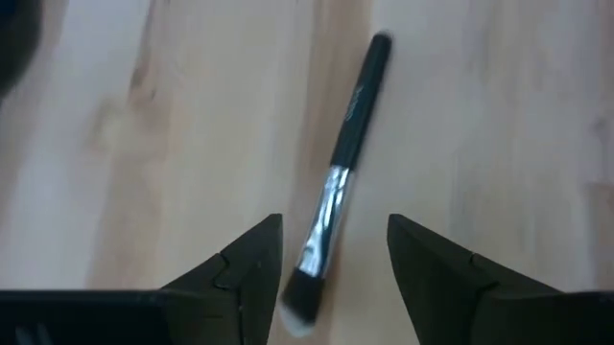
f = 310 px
The up/down offset of the dark-handled brush at (338, 172) from the tool axis, in the gripper's own frame, is 0.008 m up.
The gripper's remaining advance to be level with the dark-handled brush at (338, 172) is 0.037 m.
With respect to the gripper tips, the lateral displacement of the dark-handled brush at (338, 172) is 0.003 m right.
